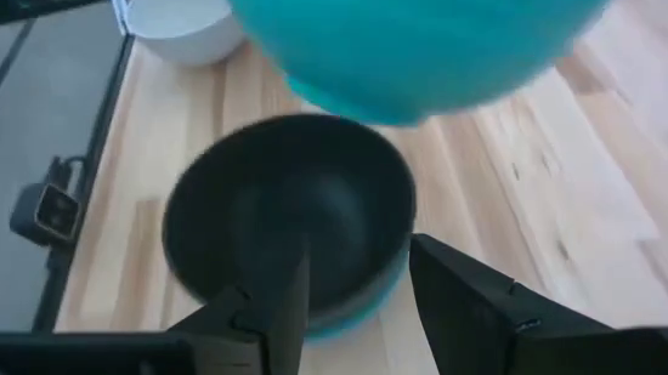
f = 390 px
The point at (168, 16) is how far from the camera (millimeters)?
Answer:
494 mm.
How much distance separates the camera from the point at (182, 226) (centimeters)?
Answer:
24.9 cm.
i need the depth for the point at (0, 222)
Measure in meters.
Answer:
1.488 m.
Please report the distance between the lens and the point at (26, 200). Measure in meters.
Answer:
0.340 m.
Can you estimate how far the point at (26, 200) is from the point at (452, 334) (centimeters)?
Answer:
39.5 cm.
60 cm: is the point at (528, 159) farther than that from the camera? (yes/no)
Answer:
No.
